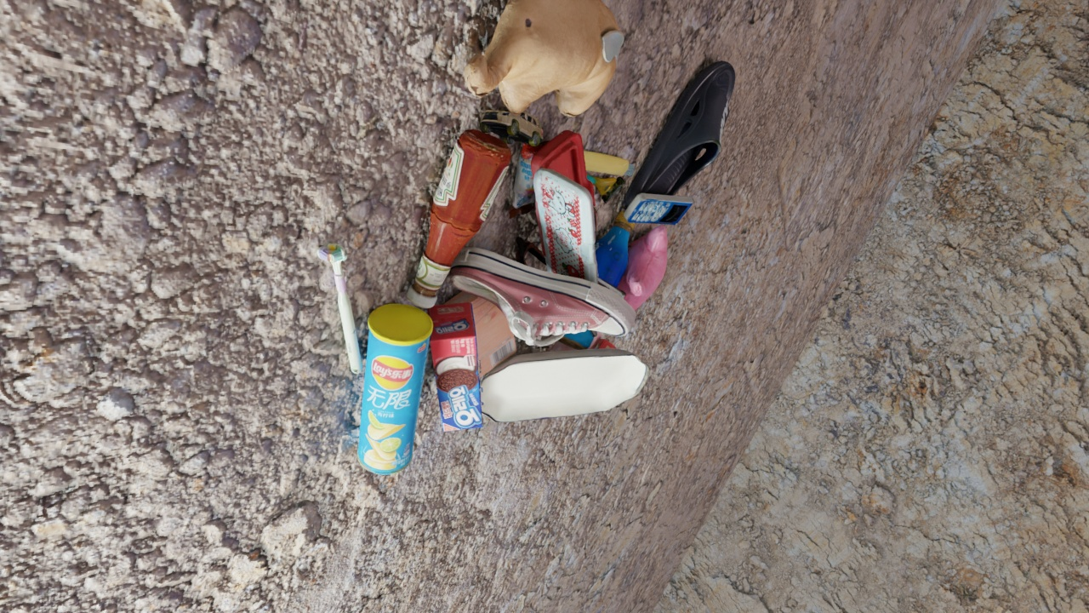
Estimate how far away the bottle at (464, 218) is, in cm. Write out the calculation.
Edge pixels: (489, 134), (416, 306)
Actual span across the view ≈ 20.6 cm
Span in the image = √((489 − 416)² + (306 − 134)²) = 187 px
Focal length ≈ 780 px
Distance from the camera = focal length × actual span / span in the image = 780 × 20.6 / 187 = 85.9 cm
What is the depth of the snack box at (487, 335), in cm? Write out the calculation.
Edge pixels: (460, 291), (496, 365)
Actual span across the view ≈ 10.9 cm
Span in the image = √((496 − 460)² + (365 − 291)²) = 82 px
Distance from the camera = focal length × actual span / span in the image = 780 × 10.9 / 82 = 103.7 cm
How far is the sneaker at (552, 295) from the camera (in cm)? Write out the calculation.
Edge pixels: (449, 273), (634, 325)
Actual span across the view ≈ 23.3 cm
Span in the image = √((634 − 449)² + (325 − 273)²) = 192 px
Distance from the camera = focal length × actual span / span in the image = 780 × 23.3 / 192 = 94.7 cm
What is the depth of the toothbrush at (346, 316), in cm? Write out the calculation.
Edge pixels: (327, 246), (361, 371)
Actual span across the view ≈ 13.8 cm
Span in the image = √((361 − 327)² + (371 − 246)²) = 130 px
Distance from the camera = focal length × actual span / span in the image = 780 × 13.8 / 130 = 82.8 cm
